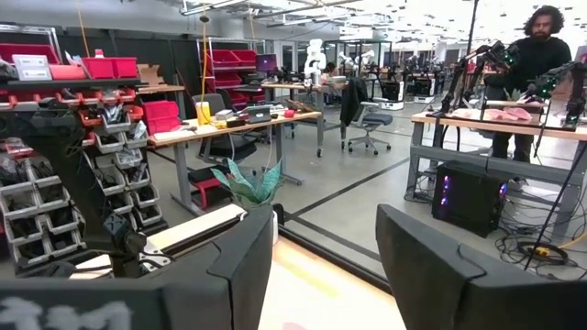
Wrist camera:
The spot at (480, 168) is at a depth of 2.4 m.
In camera coordinates, the spot at (402, 169) has a depth of 3.7 m.
Of the spot at (452, 290) and the spot at (179, 174), the camera is closer to the spot at (452, 290).
In this photo, of the spot at (16, 66) and the spot at (409, 137), the more distant one is the spot at (409, 137).
The camera sees the spot at (540, 217) at a depth of 2.4 m.
Between the spot at (480, 168) and the spot at (179, 174), the distance is 2.5 m.
